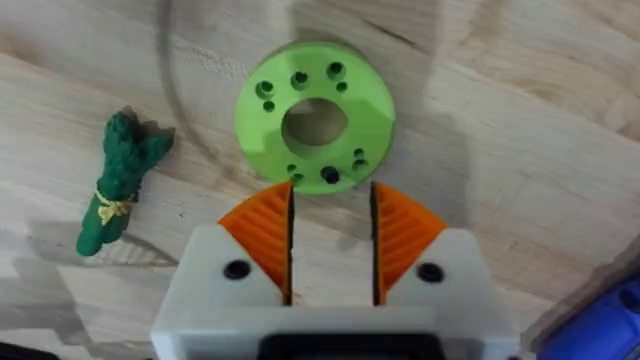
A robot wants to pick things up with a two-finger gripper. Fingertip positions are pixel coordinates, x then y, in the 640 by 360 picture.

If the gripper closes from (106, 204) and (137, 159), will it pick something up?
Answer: No

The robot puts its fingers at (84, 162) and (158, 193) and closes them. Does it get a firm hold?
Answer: Yes

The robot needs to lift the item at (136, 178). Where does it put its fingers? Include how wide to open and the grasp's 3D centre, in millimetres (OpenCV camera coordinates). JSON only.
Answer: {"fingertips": [[86, 164], [154, 199]], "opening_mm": 45, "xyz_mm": [-131, 5, 236]}

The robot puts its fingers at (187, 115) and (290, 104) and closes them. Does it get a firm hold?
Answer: No

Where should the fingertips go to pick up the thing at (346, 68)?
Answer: [[222, 109], [311, 117]]

